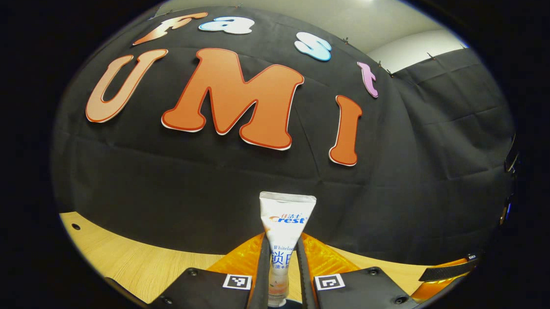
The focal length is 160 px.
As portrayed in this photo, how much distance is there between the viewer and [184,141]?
0.339 m

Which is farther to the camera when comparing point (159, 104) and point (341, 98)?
point (341, 98)

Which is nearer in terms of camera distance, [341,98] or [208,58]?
[208,58]

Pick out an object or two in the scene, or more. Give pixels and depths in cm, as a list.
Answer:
- toothpaste (285, 230): 11.0 cm

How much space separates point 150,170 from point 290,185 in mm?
399

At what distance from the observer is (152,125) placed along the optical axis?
0.299m

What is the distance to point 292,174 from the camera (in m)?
0.475

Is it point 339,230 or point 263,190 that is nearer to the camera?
point 263,190

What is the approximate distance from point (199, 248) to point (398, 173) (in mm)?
865

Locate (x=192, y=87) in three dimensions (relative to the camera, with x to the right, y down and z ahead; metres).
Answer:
(-0.224, -0.210, 0.347)

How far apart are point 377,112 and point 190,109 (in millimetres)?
861

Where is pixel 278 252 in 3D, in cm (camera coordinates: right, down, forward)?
(0.2, 8.6, 10.0)

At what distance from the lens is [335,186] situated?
571 mm

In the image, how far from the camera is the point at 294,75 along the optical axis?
19.80 inches

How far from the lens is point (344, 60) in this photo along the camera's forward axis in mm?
646

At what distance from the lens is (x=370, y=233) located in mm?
564

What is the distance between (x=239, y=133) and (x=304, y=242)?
0.352 metres

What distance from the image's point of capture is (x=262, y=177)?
1.399ft
